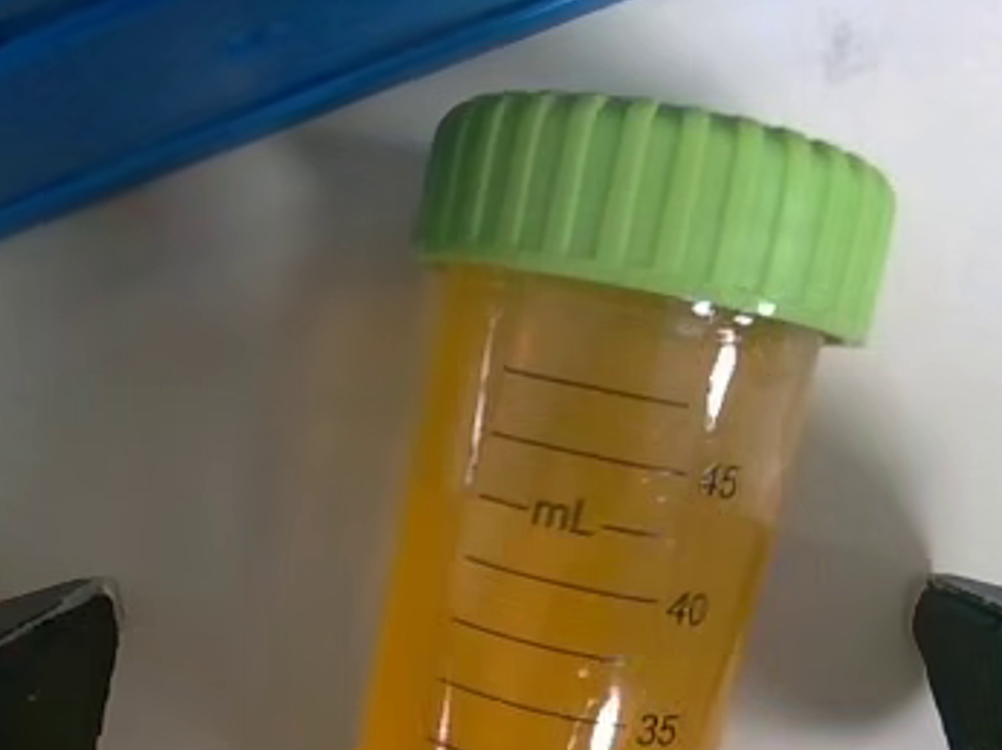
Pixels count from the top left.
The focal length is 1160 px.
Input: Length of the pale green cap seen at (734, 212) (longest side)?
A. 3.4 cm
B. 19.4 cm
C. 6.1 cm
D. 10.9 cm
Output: A
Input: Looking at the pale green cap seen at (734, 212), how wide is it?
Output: 1.2 cm
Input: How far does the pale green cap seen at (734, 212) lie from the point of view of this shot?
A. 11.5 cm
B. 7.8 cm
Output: B
